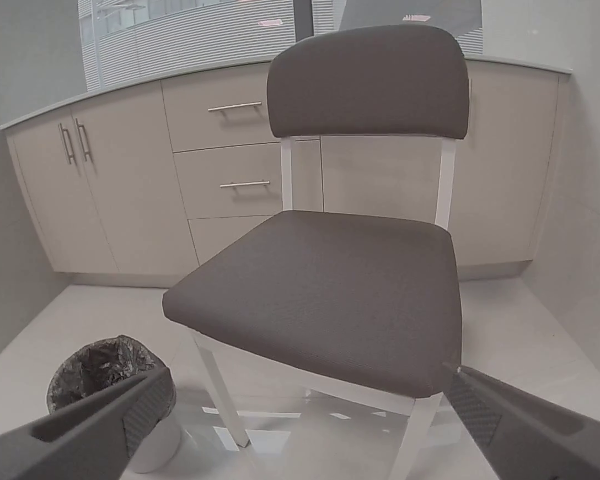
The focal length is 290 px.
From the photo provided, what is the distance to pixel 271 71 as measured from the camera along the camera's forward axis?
52.8cm

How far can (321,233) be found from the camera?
1.623 feet

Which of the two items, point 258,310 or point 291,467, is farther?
point 291,467

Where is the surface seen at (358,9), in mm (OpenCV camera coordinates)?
(241, -951, 960)

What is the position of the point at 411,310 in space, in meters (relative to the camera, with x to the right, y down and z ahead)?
(0.121, 0.077, 0.295)

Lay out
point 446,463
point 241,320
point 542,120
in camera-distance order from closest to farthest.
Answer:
point 241,320
point 446,463
point 542,120

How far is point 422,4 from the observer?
930mm

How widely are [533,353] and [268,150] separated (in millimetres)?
996

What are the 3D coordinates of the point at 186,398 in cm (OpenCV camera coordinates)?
(-30.2, 42.5, 67.7)

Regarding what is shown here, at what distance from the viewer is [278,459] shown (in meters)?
0.532

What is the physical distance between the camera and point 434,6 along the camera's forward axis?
3.049 feet

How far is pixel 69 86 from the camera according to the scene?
3.519 feet

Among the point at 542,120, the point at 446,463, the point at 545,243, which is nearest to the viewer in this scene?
the point at 446,463

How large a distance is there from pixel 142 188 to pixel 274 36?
835 millimetres

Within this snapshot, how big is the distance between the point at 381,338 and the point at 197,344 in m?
0.265

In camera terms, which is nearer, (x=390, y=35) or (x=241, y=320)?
(x=241, y=320)

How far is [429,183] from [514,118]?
0.330m

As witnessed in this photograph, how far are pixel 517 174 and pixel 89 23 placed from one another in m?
2.034

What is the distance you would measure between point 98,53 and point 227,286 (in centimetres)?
159.0

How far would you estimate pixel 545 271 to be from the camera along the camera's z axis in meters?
0.817

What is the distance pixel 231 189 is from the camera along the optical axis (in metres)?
0.848

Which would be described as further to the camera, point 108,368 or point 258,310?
point 108,368

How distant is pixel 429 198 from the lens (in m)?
0.814
